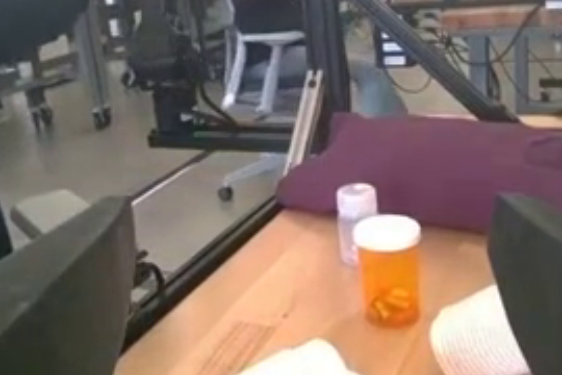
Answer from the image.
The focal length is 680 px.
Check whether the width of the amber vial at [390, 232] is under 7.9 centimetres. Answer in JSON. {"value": true}
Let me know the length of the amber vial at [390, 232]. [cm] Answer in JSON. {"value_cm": 8}
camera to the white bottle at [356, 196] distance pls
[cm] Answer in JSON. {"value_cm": 54}
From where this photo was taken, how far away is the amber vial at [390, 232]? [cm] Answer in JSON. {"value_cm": 46}
